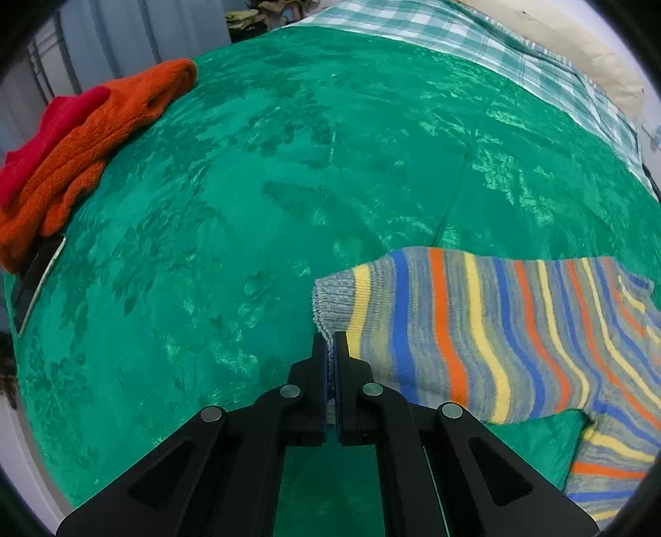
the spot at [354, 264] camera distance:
15.9 centimetres
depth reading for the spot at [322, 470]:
10.3 centimetres
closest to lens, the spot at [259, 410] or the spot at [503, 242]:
the spot at [259, 410]
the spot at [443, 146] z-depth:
22.2 centimetres
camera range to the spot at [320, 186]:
19.2 centimetres
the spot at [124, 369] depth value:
12.7 centimetres
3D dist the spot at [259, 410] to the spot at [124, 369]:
13.9 centimetres
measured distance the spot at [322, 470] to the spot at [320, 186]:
19.2 centimetres
